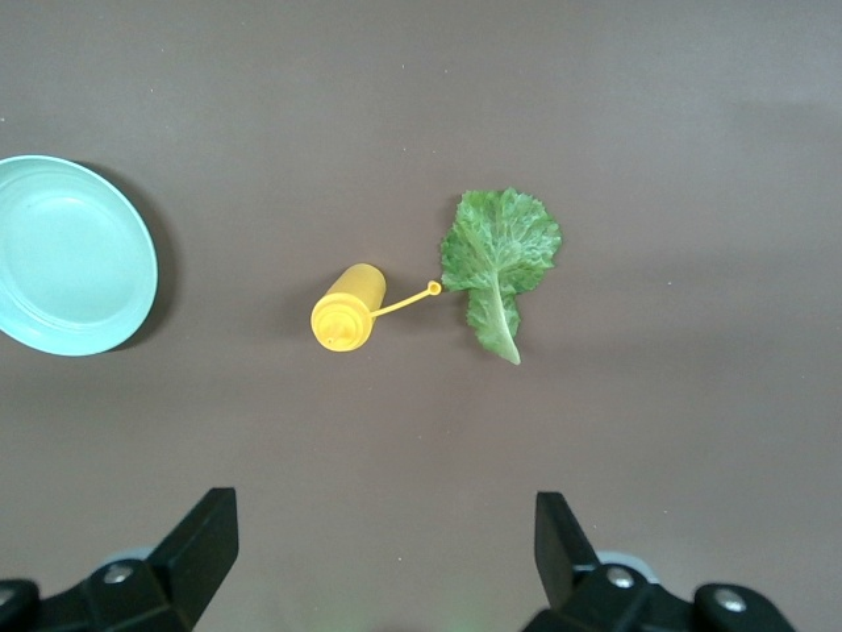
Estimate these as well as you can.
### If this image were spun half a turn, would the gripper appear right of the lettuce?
Yes.

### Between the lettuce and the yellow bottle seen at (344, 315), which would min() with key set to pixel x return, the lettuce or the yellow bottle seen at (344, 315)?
The yellow bottle.

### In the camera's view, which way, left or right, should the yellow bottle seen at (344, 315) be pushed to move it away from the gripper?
Left.

